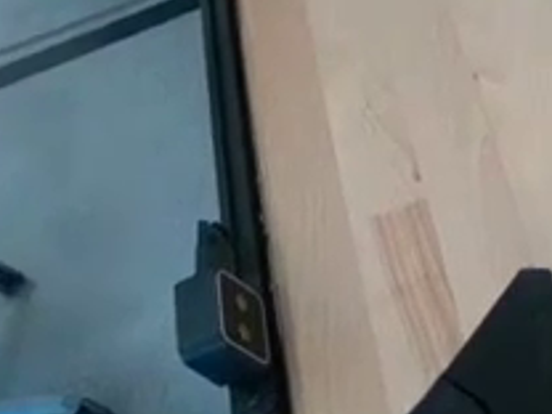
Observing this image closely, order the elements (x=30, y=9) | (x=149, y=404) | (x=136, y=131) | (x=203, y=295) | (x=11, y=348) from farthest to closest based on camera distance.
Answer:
(x=30, y=9) → (x=136, y=131) → (x=11, y=348) → (x=149, y=404) → (x=203, y=295)

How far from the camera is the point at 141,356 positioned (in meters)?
1.575

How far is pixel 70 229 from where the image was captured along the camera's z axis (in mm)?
1810

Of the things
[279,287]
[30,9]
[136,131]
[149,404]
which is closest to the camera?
[279,287]

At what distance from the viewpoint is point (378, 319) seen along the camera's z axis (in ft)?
1.530

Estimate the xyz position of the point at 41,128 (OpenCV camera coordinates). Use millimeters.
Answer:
(-485, -172, 2010)

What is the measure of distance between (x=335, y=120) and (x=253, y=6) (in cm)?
13.6

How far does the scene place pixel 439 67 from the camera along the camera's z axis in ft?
1.750

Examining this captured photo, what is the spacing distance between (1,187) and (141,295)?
1.634ft

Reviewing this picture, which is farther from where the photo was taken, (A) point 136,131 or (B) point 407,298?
(A) point 136,131

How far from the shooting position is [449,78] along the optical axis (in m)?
0.525

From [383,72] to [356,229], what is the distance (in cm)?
11.3

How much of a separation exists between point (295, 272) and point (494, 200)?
121 millimetres

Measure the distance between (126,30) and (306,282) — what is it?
5.448 ft

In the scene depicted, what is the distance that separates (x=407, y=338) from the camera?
1.487 feet

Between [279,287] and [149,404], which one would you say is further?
[149,404]

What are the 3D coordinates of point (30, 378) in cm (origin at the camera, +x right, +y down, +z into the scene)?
(-41.0, 29.5, 165.8)

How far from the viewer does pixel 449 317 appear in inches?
17.59

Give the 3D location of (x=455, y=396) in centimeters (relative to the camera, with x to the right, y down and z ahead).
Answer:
(1.5, 1.6, 7.0)

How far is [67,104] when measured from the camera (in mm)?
2016

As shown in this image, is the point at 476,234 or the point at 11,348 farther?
the point at 11,348

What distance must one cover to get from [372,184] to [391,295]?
0.075 meters

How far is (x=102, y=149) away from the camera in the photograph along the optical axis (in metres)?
1.889
